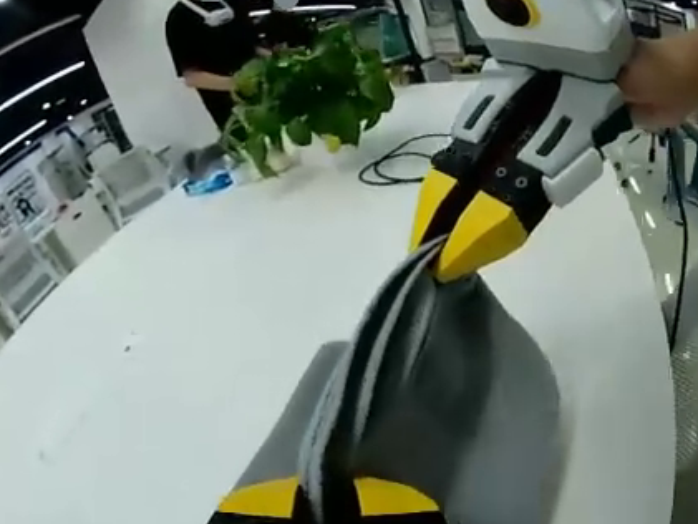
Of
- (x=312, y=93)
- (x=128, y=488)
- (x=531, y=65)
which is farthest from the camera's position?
(x=312, y=93)

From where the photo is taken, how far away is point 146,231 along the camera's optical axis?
0.770 m

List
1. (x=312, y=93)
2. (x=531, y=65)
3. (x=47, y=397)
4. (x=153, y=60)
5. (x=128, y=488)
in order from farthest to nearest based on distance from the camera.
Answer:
(x=153, y=60) → (x=312, y=93) → (x=47, y=397) → (x=128, y=488) → (x=531, y=65)

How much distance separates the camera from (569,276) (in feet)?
1.042

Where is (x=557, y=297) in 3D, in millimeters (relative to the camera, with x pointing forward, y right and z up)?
(298, 203, -27)

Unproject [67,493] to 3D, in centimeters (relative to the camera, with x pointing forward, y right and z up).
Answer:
(21.9, -30.2, -22.7)

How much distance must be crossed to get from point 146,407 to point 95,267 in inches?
23.47

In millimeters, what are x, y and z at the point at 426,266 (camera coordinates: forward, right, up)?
(160, 36, -1)

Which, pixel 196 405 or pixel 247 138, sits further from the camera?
pixel 247 138

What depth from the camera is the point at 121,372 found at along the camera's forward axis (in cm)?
35.9

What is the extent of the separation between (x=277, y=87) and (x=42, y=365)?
0.663 metres

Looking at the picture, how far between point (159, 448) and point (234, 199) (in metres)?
0.569

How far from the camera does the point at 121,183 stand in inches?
88.01

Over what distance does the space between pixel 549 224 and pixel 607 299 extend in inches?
5.68

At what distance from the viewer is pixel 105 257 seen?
2.405 feet

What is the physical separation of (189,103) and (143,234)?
245.2 cm

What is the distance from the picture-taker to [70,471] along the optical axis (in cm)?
24.3

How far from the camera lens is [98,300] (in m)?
0.546

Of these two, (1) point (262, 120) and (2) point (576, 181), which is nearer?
(2) point (576, 181)

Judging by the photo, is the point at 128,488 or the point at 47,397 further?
the point at 47,397

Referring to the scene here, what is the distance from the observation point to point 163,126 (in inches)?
113.76

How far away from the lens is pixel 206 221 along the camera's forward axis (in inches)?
26.58

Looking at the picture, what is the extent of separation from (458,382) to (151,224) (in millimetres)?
864
